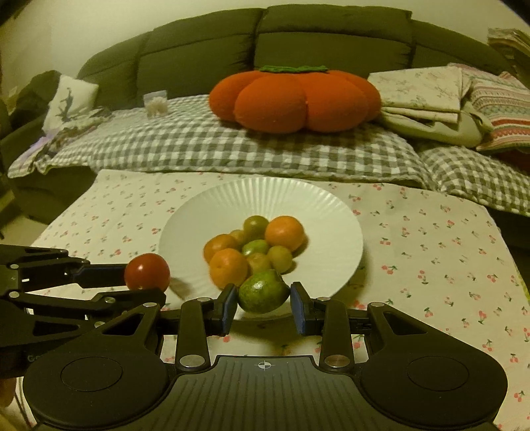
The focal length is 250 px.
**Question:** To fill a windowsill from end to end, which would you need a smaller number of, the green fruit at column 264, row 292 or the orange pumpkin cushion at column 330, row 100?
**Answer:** the orange pumpkin cushion

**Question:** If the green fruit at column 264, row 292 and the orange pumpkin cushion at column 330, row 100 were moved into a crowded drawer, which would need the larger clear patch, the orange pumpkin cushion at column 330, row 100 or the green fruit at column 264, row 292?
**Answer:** the orange pumpkin cushion

